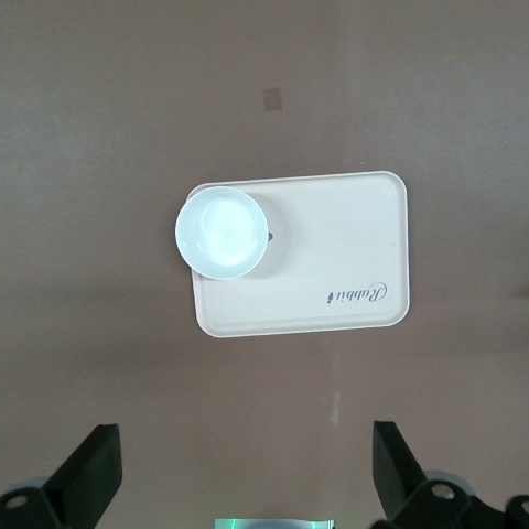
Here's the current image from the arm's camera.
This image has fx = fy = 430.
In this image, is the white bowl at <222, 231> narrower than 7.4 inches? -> Yes
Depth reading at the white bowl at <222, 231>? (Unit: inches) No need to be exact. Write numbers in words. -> Twenty-three inches
